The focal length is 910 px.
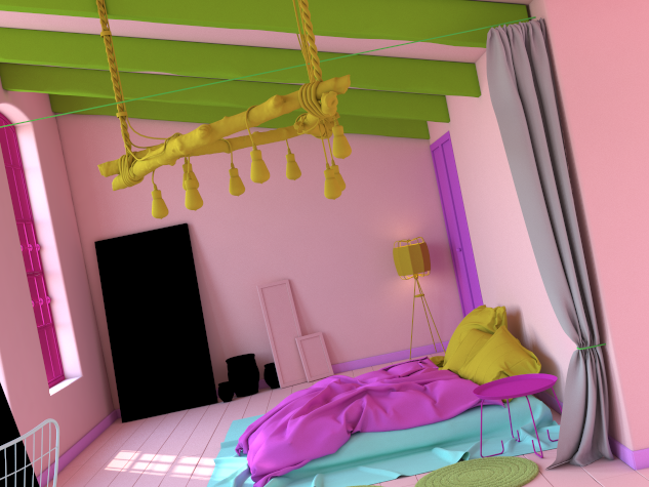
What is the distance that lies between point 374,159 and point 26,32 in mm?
4905

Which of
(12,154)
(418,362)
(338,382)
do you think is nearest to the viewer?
(338,382)

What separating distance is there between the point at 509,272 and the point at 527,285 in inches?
25.7

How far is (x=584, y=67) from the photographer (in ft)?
17.6

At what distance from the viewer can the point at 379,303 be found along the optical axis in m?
11.4

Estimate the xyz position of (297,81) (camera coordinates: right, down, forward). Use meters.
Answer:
(-0.22, -1.37, 7.70)

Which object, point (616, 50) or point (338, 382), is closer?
point (616, 50)

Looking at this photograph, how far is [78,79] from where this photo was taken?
374 inches

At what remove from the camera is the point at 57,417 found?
922 cm

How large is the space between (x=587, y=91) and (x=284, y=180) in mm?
6368

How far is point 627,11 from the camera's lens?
17.6ft

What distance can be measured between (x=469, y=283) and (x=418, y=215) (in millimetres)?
1317

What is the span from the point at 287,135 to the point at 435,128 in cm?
508

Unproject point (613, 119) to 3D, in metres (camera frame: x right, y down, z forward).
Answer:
(1.74, -0.75, 5.38)

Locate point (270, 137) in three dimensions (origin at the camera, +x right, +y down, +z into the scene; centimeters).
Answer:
(-35, -68, 586)

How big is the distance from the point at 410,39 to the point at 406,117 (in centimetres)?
379

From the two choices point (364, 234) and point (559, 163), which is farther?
point (364, 234)

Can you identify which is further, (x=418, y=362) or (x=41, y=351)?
(x=41, y=351)

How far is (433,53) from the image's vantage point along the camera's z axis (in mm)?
7444

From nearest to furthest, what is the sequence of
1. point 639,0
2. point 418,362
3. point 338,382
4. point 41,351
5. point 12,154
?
point 639,0 → point 338,382 → point 418,362 → point 41,351 → point 12,154

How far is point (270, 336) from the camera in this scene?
11.2 metres

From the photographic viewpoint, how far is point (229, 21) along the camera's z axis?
569 centimetres

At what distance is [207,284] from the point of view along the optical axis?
11397 millimetres
